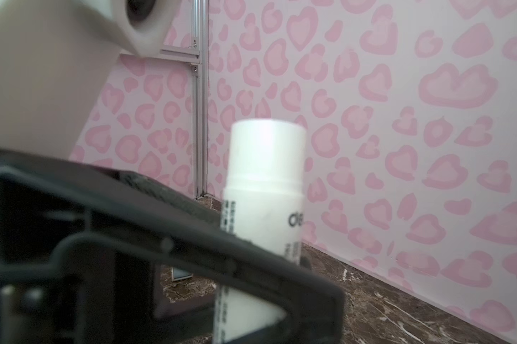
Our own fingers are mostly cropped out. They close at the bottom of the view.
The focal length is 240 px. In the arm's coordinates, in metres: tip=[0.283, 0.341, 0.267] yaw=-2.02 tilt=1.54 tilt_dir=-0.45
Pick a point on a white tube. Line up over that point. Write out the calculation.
White tube: pixel (263, 191)
Spot straight below the gripper: (243, 336)
Error right in the picture ~ 0.002 m
Error up in the picture ~ -0.001 m
Picture right, in the arm's axes = (cos(yaw), sin(yaw)) = (cos(-2.02), sin(-2.02)) = (-0.434, -0.901)
Picture up, in the arm's axes = (-sin(yaw), cos(yaw)) = (0.901, -0.434)
Move = error right * picture right + error up * picture up = 0.002 * (-0.434, -0.901) + (-0.001) * (0.901, -0.434) = (-0.002, -0.001) m
New position = tip + move = (0.283, 0.341) + (-0.002, -0.001) = (0.281, 0.340) m
Distance to move = sqrt((-0.002)**2 + (-0.001)**2) = 0.002 m
Lined up to begin with (within 0.02 m)? 0.002 < 0.02, so yes
